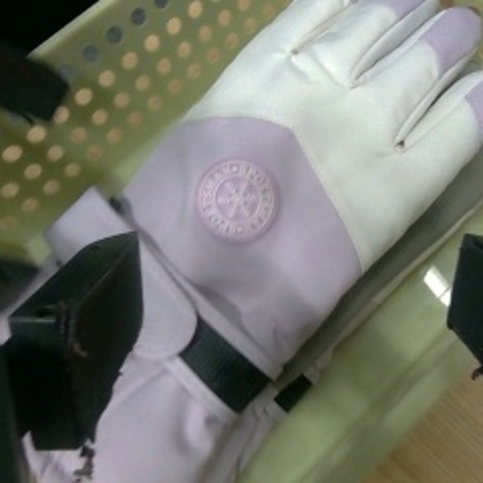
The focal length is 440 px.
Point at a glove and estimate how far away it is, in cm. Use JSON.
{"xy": [270, 202], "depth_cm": 15.7}
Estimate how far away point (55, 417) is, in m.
0.075
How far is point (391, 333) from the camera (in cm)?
19.3
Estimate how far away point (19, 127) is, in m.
0.208
